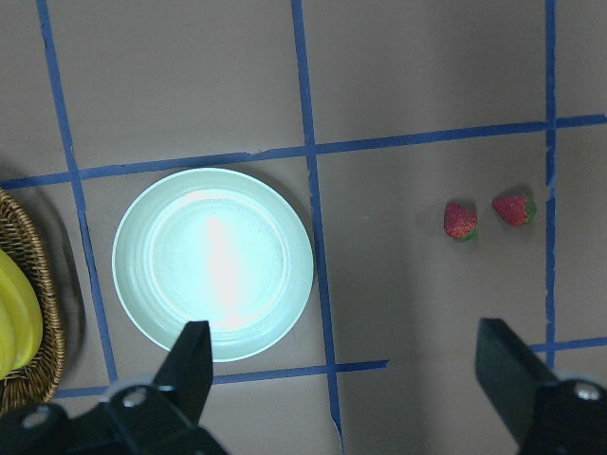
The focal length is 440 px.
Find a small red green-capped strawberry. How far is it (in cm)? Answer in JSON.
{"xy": [460, 218], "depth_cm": 43.1}
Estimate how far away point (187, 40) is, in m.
0.421
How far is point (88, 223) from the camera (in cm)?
45.3
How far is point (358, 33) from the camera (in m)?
0.421
